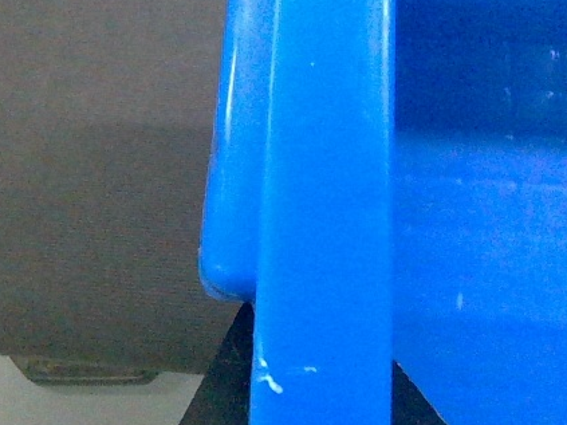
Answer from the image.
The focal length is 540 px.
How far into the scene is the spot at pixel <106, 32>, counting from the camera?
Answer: 42.0 centimeters.
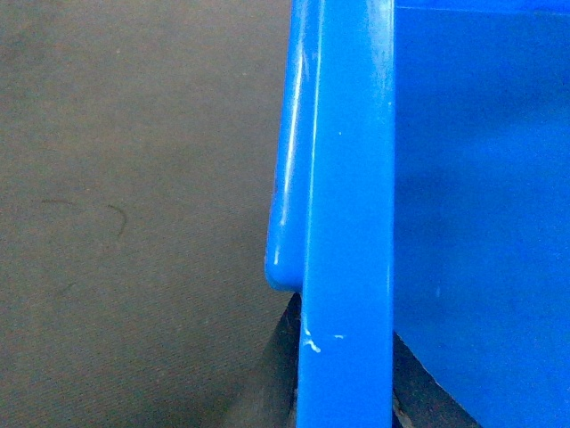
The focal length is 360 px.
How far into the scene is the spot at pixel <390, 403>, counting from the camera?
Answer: 6.2 centimeters.
